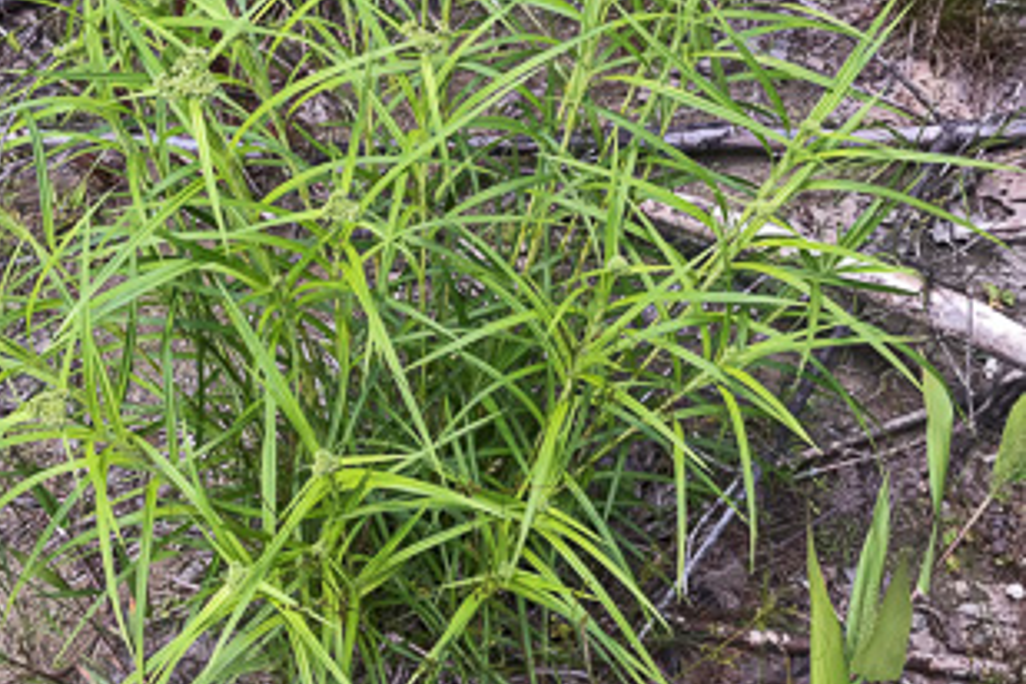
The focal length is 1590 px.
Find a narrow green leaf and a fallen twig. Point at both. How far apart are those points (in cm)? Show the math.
Narrow green leaf: at (828, 672), depth ≈ 77.4 cm
Fallen twig: at (805, 645), depth ≈ 91.2 cm
Gap in the image plane ≈ 3.4 cm
Depth gap = 91.2 − 77.4 = 13.8 cm
Distance = √(gap in the image plane² + depth gap²) = √(3.4² + 13.8²) = 14.2 cm
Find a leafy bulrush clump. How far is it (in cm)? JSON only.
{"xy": [380, 260], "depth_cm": 79.0}
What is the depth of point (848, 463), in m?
0.951
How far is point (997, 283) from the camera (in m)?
1.003
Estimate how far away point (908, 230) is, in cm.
101.3
